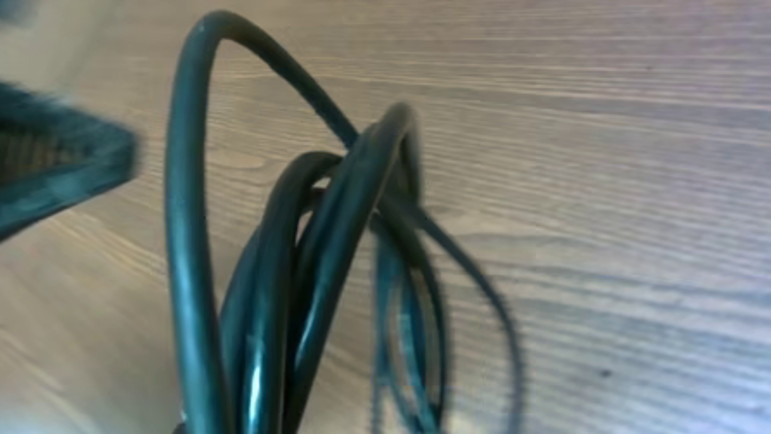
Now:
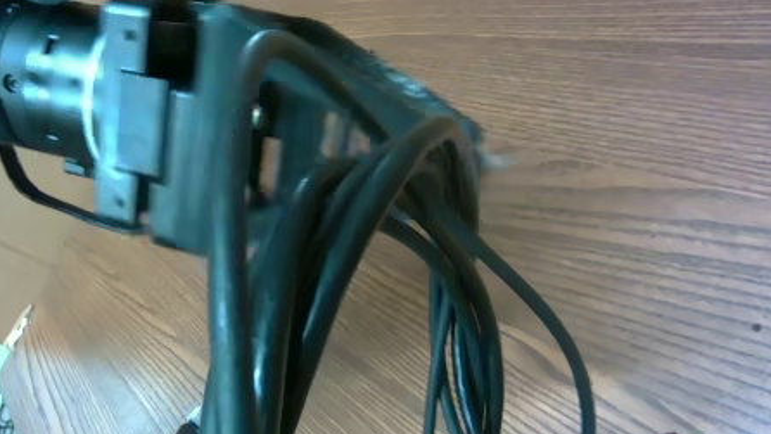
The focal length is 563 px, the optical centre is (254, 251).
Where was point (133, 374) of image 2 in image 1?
[17, 433]
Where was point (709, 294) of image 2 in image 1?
[565, 341]
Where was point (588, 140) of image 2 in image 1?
[456, 187]
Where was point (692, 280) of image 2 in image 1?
[550, 327]
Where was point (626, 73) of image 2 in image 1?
[488, 122]
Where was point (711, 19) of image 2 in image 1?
[558, 74]
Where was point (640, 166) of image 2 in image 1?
[502, 213]
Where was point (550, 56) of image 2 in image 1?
[421, 102]
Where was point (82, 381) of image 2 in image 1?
out of view
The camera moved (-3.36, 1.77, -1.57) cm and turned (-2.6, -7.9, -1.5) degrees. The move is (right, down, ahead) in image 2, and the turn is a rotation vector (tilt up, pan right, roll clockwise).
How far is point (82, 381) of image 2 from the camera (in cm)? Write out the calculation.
Match in image 1: out of view, so can't triangulate
Estimated depth ≈ 69.5 cm
